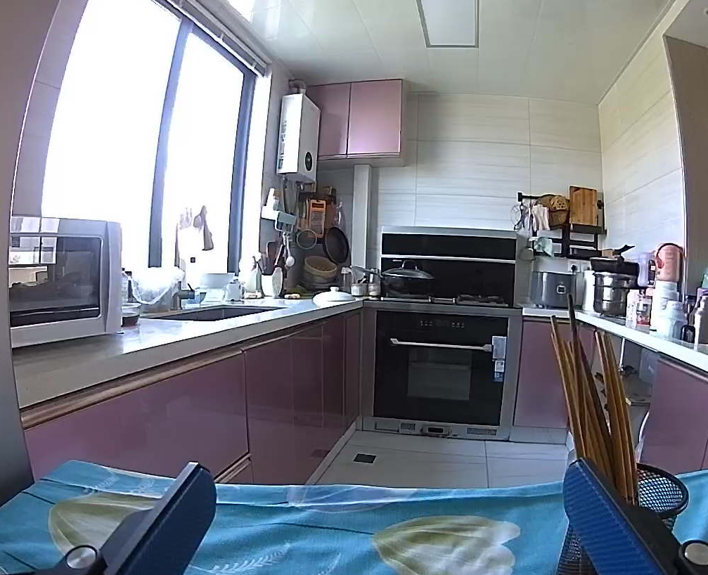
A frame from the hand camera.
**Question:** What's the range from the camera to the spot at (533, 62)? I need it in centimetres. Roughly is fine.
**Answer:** About 224 centimetres.

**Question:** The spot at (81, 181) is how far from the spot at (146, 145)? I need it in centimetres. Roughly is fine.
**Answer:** About 43 centimetres.

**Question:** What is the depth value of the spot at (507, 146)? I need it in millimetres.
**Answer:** About 2830 millimetres.

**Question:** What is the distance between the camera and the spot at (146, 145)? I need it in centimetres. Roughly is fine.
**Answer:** About 165 centimetres.

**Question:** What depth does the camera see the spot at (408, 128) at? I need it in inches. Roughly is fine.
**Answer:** About 118 inches.

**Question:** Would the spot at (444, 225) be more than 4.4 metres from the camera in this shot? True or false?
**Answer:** False.

